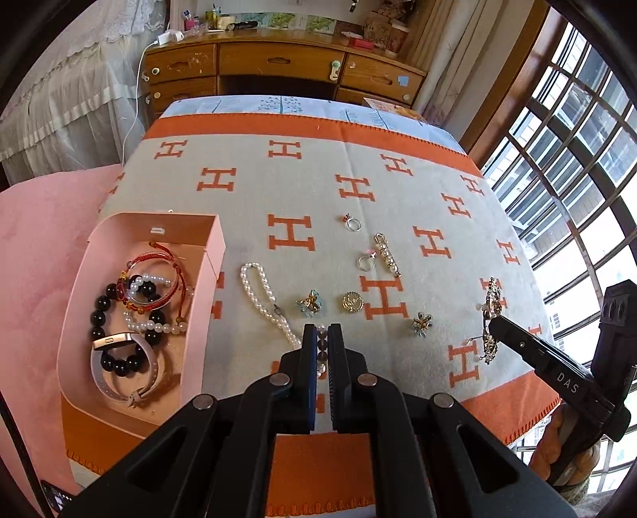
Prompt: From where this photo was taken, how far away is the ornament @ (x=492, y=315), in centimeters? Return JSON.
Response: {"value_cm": 18.2}

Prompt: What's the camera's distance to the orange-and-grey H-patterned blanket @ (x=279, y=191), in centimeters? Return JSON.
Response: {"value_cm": 27.2}

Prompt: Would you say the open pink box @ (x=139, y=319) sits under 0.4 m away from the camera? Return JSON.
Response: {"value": true}

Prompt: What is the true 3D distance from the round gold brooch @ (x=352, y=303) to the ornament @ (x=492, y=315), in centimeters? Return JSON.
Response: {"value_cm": 13.6}

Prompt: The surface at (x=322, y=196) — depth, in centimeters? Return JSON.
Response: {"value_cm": 28.1}

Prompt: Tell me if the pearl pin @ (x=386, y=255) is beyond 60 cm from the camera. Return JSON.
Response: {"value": false}

